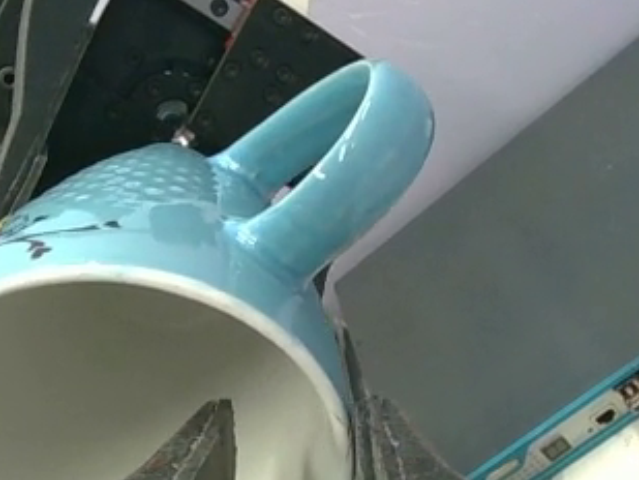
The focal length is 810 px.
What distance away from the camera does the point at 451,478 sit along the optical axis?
0.10 meters

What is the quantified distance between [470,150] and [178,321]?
57.9 cm

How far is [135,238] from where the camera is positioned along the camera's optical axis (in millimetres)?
127

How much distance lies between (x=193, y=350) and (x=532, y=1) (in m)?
0.57

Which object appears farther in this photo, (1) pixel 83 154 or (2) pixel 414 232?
(2) pixel 414 232

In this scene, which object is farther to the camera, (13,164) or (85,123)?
(85,123)

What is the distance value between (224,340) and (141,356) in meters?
0.02

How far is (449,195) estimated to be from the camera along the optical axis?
71.7 centimetres

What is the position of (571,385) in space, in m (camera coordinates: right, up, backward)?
(0.154, -0.089, -0.486)

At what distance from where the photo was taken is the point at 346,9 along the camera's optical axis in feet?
2.16

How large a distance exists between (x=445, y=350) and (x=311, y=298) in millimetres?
460

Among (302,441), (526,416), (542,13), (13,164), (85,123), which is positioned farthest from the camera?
(542,13)

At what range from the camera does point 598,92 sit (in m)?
0.67

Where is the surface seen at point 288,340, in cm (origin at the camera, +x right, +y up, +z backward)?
(-0.5, -1.6, -12.6)

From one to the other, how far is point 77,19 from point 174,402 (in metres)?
0.11

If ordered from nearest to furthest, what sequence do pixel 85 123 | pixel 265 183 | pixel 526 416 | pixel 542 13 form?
1. pixel 265 183
2. pixel 85 123
3. pixel 526 416
4. pixel 542 13

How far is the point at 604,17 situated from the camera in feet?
2.24

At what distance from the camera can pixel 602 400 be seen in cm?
47.8

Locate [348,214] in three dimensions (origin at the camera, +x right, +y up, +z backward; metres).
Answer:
(0.005, 0.004, -0.133)

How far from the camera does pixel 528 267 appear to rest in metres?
0.59

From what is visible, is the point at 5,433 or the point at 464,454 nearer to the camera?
the point at 5,433

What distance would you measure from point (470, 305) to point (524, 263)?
0.162ft

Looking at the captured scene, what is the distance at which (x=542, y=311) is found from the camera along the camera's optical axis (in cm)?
54.6
